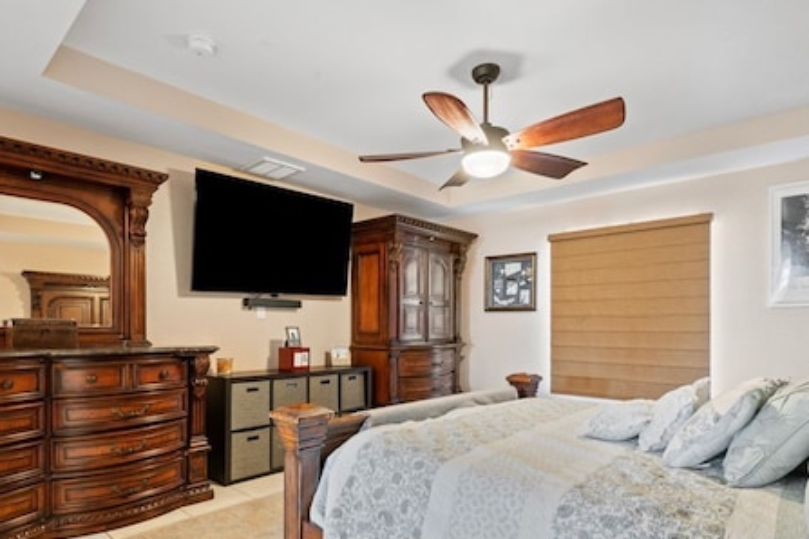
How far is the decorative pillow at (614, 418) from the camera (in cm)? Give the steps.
Endpoints: (587, 421), (649, 421)
True size: about 26.3 cm
Apparent size = 649 - 587 = 62 px
Focal length: about 480 px
Depth = focal length * true size / apparent size = 480 * 26.3 / 62 = 203.6 cm
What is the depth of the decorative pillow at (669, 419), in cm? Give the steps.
Endpoints: (706, 377), (640, 450)
True size: about 38.5 cm
Apparent size = sqrt((706 - 640)^2 + (450 - 377)^2) = 98 px
Depth = focal length * true size / apparent size = 480 * 38.5 / 98 = 188.6 cm
